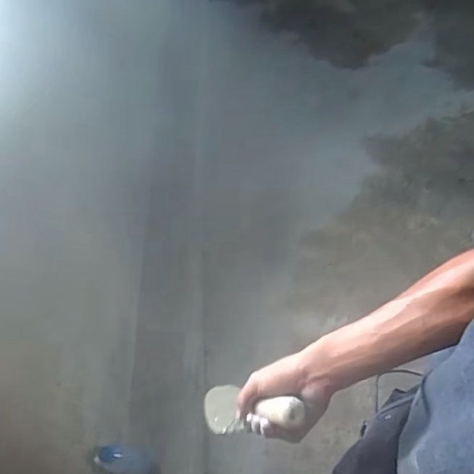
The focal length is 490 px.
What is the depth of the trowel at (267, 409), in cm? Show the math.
Edges: (204, 413), (303, 404)
Physical size ≈ 12.7 cm
Apparent size = √((303 − 204)² + (413 − 404)²) = 99 px
Distance from the camera = focal length × physical size ÷ apparent size = 490 × 12.7 ÷ 99 = 62.9 cm
